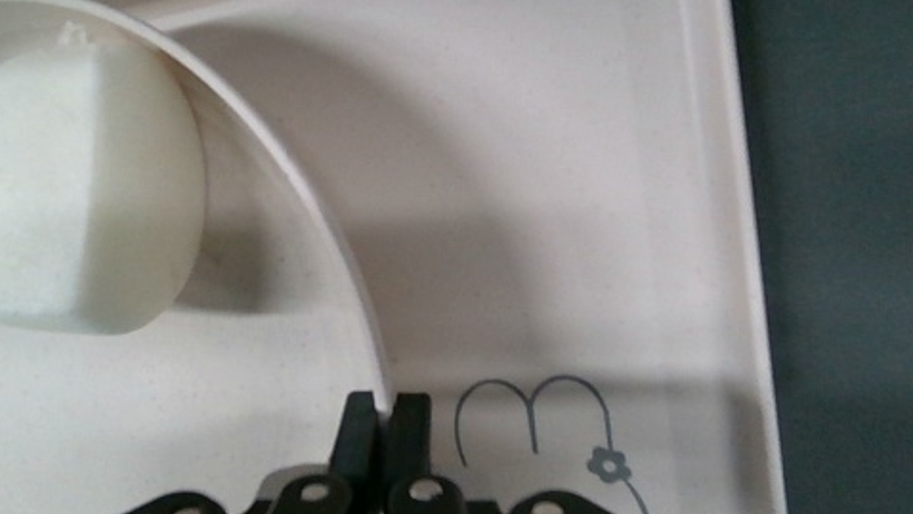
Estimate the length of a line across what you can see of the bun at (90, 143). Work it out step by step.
True span ≈ 5.9 cm
Endpoints: (76, 332), (99, 37)
Span in pixels = sqrt((99 - 76)^2 + (332 - 37)^2) = 296 px
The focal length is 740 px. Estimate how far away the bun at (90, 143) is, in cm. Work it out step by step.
Depth = focal length * true span / span in pixels = 740 * 5.9 / 296 = 14.8 cm
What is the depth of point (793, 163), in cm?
17.2
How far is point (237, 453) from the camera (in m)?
0.194
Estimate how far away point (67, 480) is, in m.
0.207
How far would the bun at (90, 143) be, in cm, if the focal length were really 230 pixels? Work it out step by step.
Depth = focal length * true span / span in pixels = 230 * 5.9 / 296 = 4.6 cm
